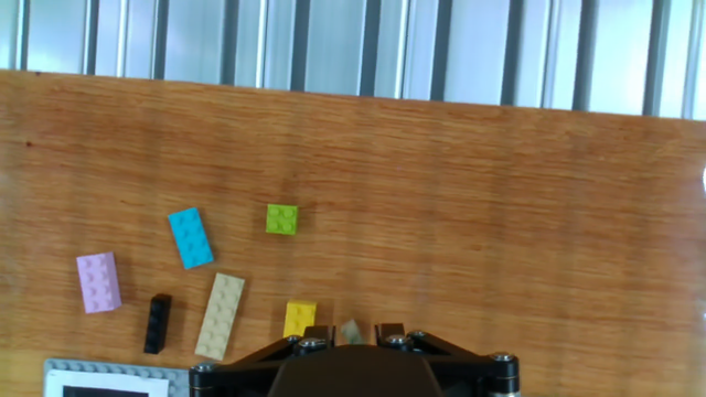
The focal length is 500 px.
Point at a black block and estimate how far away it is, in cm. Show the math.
Position in the image: (160, 304)
Opposite edges: (153, 353), (162, 294)
Apparent span = sqrt((162 - 153)**2 + (353 - 294)**2) = 60 px
Real span ~ 3.3 cm
Distance = focal length * real span / apparent span = 500 * 3.3 / 60 = 27.5 cm
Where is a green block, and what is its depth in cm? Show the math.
Position in the image: (280, 213)
Opposite edges: (268, 218), (296, 220)
Apparent span = sqrt((296 - 268)**2 + (220 - 218)**2) = 28 px
Real span ~ 1.6 cm
Distance = focal length * real span / apparent span = 500 * 1.6 / 28 = 28.6 cm
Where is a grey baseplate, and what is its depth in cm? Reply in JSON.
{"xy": [178, 375], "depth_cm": 28.8}
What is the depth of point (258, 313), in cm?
28.8
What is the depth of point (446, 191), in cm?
28.3
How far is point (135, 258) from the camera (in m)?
0.288
